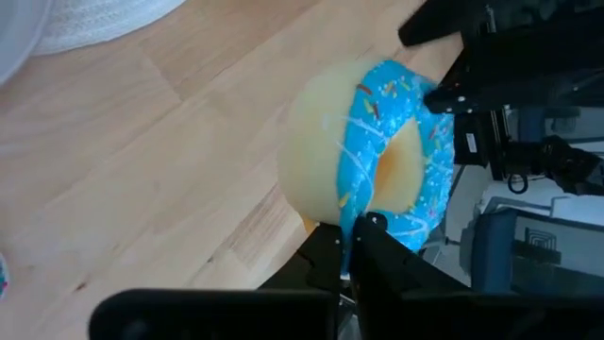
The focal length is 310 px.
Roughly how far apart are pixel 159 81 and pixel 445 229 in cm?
225.9

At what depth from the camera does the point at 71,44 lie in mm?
157

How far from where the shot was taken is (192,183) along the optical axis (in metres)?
0.208

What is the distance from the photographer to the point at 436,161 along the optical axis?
0.121 metres

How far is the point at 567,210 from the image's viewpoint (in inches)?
63.05

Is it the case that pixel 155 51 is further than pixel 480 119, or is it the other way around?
pixel 480 119

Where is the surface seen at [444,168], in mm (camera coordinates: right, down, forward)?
(57, -2, 124)

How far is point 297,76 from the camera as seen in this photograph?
263mm

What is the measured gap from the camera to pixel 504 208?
5.988 feet

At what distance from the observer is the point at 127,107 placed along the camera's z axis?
0.583ft

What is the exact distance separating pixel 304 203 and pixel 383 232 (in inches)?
1.00

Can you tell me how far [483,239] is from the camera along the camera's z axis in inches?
65.77

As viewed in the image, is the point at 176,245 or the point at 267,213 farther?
the point at 267,213

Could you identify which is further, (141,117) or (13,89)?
(141,117)

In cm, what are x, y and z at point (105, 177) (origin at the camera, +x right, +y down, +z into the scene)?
(-11.4, 0.2, 17.3)

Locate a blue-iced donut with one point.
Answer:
[392,150]

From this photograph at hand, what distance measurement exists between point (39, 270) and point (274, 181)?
0.156 m

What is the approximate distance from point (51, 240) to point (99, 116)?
70mm
